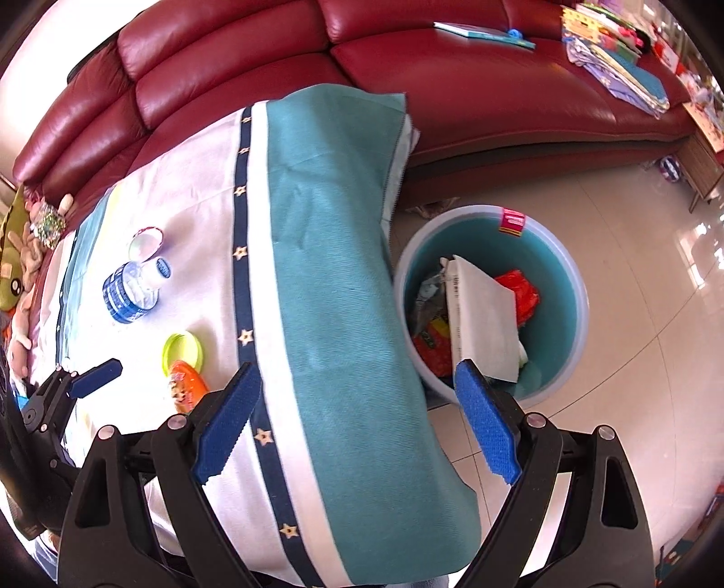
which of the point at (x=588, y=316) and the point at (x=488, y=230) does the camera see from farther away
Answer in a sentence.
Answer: Between the point at (x=588, y=316) and the point at (x=488, y=230), the one lying at greater depth is the point at (x=488, y=230).
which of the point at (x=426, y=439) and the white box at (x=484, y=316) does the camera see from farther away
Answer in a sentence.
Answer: Between the point at (x=426, y=439) and the white box at (x=484, y=316), the one lying at greater depth is the white box at (x=484, y=316).
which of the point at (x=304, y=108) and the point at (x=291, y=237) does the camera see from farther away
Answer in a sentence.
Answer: Between the point at (x=304, y=108) and the point at (x=291, y=237), the one lying at greater depth is the point at (x=304, y=108).
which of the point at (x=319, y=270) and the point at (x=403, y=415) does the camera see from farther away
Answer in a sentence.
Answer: Between the point at (x=319, y=270) and the point at (x=403, y=415), the one lying at greater depth is the point at (x=319, y=270).
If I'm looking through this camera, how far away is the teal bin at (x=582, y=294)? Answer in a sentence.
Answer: The distance between the camera and the teal bin at (x=582, y=294) comes out to 9.6 in.
